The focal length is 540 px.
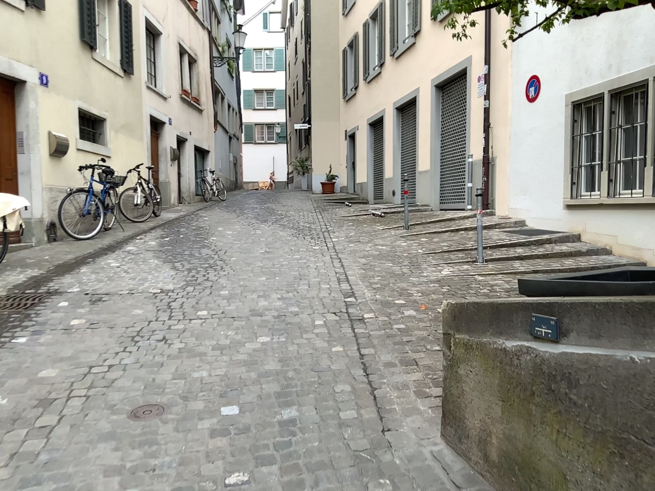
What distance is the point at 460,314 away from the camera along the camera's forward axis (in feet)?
7.49

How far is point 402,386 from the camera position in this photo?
294 cm

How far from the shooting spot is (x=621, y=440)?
1.56 meters

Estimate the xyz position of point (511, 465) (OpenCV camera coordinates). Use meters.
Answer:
(0.68, 0.79, 1.97)

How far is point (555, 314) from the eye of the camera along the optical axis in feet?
5.99

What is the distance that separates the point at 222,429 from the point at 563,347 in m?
1.58

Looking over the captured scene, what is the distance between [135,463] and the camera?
229 cm

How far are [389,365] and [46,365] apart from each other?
2.07m

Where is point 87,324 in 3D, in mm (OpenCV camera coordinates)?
(-1749, 588, 4055)

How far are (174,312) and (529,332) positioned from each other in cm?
316

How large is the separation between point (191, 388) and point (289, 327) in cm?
111

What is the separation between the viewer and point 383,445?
7.77 feet

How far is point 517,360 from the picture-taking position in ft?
6.39

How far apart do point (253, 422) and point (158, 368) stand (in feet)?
3.02

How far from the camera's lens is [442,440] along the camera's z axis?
2381 millimetres

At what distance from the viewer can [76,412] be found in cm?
274

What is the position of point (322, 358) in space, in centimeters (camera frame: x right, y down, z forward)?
(0, 69, 336)
